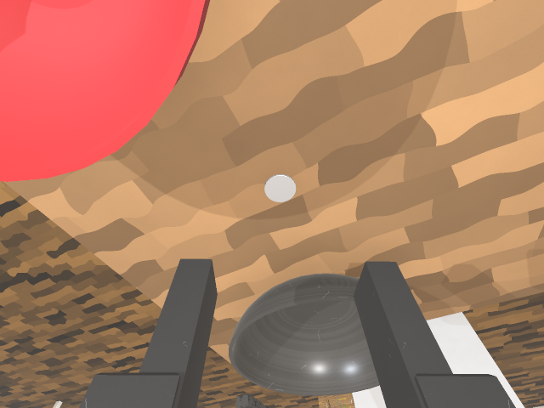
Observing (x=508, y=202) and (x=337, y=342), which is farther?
(x=337, y=342)

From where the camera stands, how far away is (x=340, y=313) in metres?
0.256

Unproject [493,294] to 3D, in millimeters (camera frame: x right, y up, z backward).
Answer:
(208, -85, -245)

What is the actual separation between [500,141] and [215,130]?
17.4cm

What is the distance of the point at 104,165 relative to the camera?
170mm

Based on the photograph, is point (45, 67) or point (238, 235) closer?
point (45, 67)

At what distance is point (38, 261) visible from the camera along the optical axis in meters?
1.202

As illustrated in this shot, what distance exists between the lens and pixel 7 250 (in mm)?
1162

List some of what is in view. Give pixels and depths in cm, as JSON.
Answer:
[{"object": "coin", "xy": [280, 188], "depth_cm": 17.7}, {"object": "bowl", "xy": [305, 338], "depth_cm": 27.3}]

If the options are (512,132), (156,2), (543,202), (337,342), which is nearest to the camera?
(156,2)

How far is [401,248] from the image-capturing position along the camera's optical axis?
212 mm

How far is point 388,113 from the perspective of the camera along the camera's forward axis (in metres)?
0.151

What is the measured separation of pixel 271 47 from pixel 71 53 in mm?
96

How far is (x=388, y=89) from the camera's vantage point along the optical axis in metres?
0.143

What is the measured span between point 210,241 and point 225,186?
54mm

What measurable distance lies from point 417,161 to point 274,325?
19.7 cm

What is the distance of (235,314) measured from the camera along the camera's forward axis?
0.867ft

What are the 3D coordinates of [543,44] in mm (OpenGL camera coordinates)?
(136, 80, -131)
